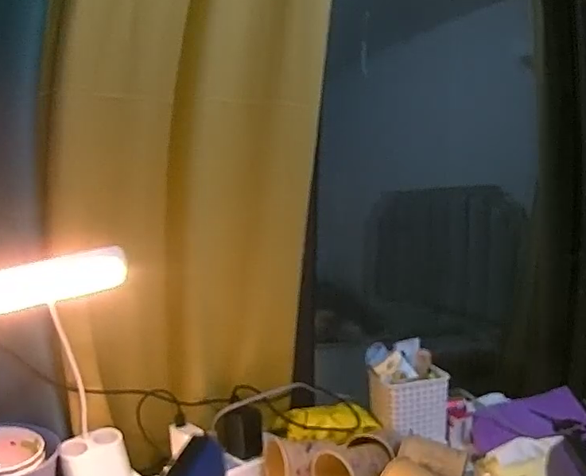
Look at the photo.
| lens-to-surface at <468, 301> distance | 41.8 inches. |
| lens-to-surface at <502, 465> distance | 18.7 inches. |
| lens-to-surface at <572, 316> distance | 43.5 inches. |
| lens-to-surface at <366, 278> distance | 35.1 inches. |
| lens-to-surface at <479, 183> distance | 42.0 inches. |
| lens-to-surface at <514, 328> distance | 46.3 inches. |
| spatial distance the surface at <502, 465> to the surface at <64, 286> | 19.8 inches. |
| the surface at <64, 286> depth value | 16.3 inches. |
